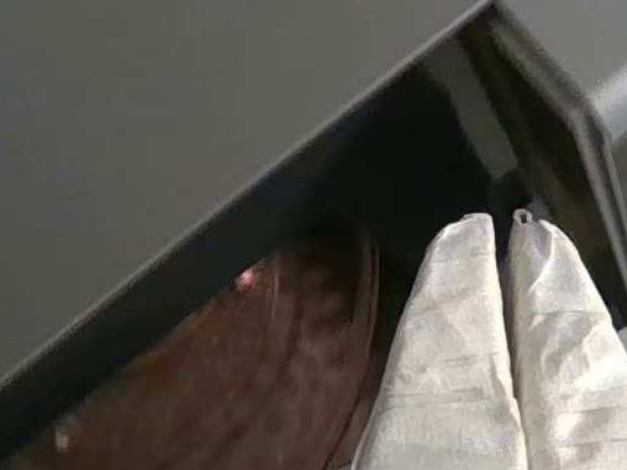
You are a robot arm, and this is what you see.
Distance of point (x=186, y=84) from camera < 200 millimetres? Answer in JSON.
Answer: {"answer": true}
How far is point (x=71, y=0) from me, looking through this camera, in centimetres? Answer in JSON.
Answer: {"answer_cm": 15.6}
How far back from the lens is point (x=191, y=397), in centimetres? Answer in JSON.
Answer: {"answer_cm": 40.8}
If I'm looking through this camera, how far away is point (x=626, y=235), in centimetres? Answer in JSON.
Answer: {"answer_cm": 15.9}
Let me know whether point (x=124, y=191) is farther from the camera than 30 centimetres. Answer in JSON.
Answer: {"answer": false}
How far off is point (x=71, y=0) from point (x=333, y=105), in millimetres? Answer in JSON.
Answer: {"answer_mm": 62}
